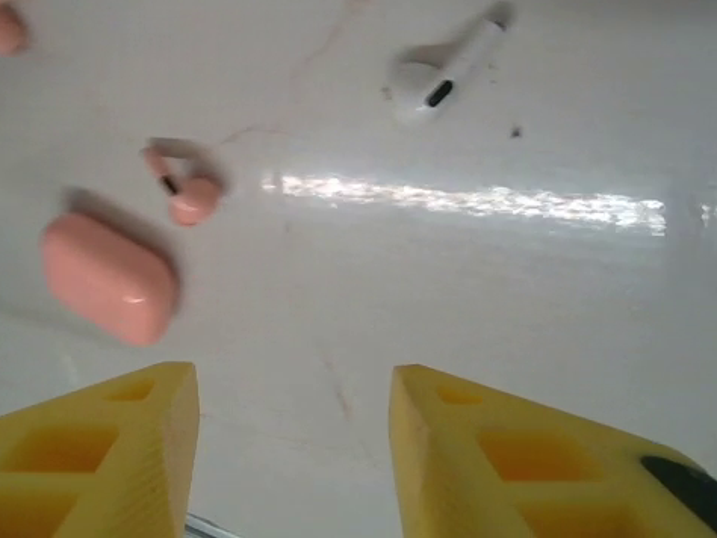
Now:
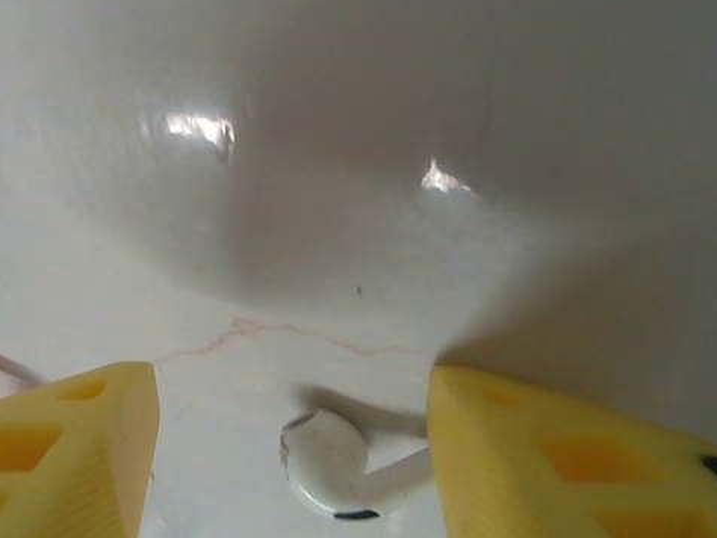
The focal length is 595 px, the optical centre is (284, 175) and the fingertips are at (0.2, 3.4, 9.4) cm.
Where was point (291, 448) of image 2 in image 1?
[392, 87]
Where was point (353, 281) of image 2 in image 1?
out of view
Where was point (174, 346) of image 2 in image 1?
[304, 54]
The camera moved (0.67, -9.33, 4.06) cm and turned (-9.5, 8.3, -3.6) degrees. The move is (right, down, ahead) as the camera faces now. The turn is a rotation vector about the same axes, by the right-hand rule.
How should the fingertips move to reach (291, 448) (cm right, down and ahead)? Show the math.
Match in image 1: (392, 87)
Lens distortion: small
Corrected for the turn = (392, 87) rotated by (9.5, -8.3, 3.6) degrees = (315, -11)
Parallax in y = -11 - 448 = -459 px
Pixels from centre = -11 - 175 = -186 px
Depth = (focal length * move down - pixels from centre * move ahead) / parallax = (595 * (-9.33) - (-186) * 4.06) / (-459) = (-5551.35 - (-755.16)) / (-459) = -4796.19 / (-459) = 10.4 cm
Right of the camera = (x - centre x) * depth / focal length = (291 - 284) * 10.4 / 595 = 0.1 cm
Down from the camera = (y - centre y) * depth / focal length = (448 - 175) * 10.4 / 595 = 4.8 cm
Offset = (right, down, depth) - fingertips = (0.1, 4.8, 10.4) - (0.2, 3.4, 9.4) = (-0.1, 1.4, 1.0) cm
Is that point where the fingertips would close? maybe
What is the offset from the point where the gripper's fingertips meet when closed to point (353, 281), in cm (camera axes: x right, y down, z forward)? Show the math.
Match in image 1: out of view, so can't triangulate
Depth by eye ~ 8.6 cm
Right of the camera = (x - centre x) * depth / focal length = (353 - 284) * 8.6 / 595 = 1.0 cm
Down from the camera = (y - centre y) * depth / focal length = (281 - 175) * 8.6 / 595 = 1.5 cm
Offset = (right, down, depth) - fingertips = (1.0, 1.5, 8.6) - (0.2, 3.4, 9.4) = (0.8, -1.9, -0.8) cm
Is that point where the fingertips would close? no
